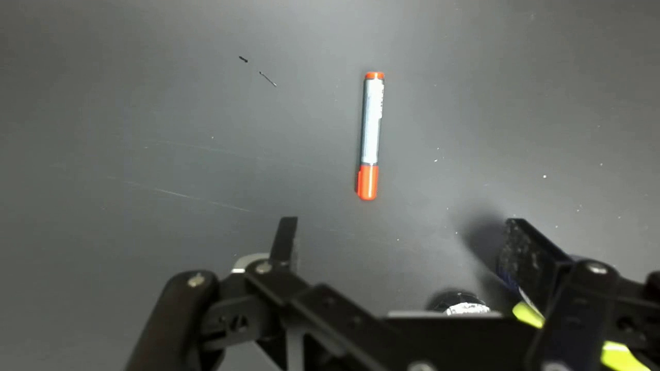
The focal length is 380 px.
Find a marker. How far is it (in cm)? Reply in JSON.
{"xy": [374, 79], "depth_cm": 38.0}
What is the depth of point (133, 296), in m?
0.439
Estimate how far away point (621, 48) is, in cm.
39.2
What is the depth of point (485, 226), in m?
0.429
